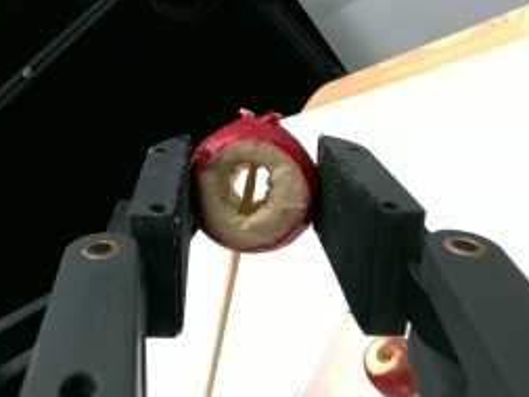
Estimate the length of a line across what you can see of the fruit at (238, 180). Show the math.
True size ≈ 2.5 cm
Opposite edges: (197, 180), (314, 180)
Size in the image = 314 − 197 = 117 px
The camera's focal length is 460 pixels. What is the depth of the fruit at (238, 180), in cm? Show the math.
Depth = focal length × true size ÷ size in the image = 460 × 2.5 ÷ 117 = 9.8 cm
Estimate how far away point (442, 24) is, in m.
1.567
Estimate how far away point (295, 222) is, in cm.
9.7
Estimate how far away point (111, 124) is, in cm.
127.5
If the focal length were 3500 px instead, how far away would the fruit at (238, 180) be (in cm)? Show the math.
Depth = focal length × true size ÷ size in the image = 3500 × 2.5 ÷ 117 = 74.8 cm
